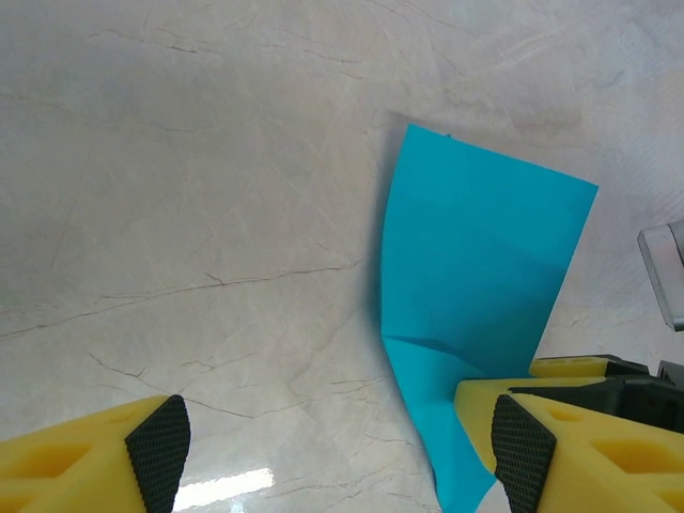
is the surface at column 217, row 144 behind the paper at column 476, row 267 depth-wise
[A] Yes
[B] No
B
is the surface at column 122, row 472 behind the surface at column 654, row 424 depth-wise
[A] Yes
[B] No
B
is the surface at column 561, row 340 behind the surface at column 73, row 476 depth-wise
[A] Yes
[B] No
A
is the surface at column 280, row 424 behind the surface at column 152, row 382 depth-wise
[A] Yes
[B] No
A
In the actual world, the surface at column 217, row 144 is how far from the paper at column 476, row 267?
[A] 6.8 centimetres
[B] 13.1 centimetres
B
